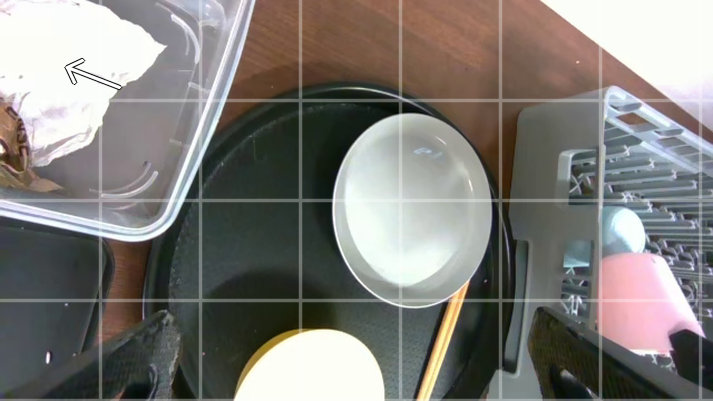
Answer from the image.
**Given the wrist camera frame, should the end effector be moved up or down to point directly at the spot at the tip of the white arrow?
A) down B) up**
B

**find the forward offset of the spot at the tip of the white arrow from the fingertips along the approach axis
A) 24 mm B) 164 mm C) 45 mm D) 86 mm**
B

